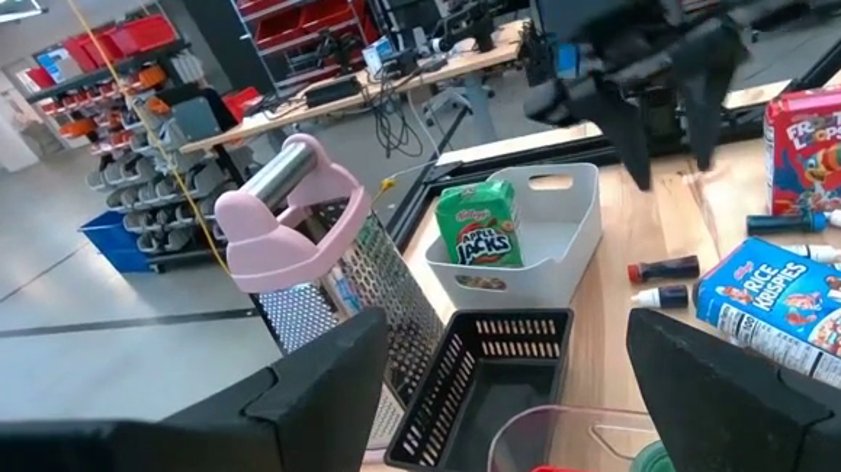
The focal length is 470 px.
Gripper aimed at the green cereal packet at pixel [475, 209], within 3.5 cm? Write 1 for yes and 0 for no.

0

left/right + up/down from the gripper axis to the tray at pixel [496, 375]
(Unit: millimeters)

right 14 mm / down 197 mm

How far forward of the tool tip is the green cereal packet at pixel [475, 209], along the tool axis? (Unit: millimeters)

around 345 mm

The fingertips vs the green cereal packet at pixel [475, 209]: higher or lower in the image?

lower

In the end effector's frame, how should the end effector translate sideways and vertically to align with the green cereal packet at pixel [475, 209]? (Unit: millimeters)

left 5 mm / down 62 mm

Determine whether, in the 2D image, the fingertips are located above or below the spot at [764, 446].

above

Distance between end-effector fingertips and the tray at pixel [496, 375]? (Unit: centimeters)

around 33.2 cm

